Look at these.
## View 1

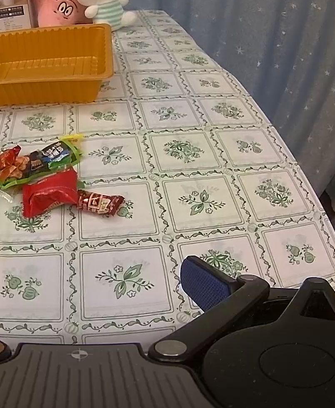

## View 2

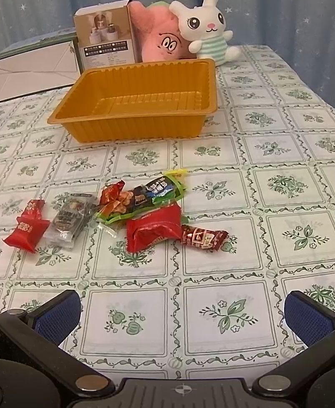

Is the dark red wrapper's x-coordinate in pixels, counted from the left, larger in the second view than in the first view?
yes
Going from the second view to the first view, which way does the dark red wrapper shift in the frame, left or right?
left
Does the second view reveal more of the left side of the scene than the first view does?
yes
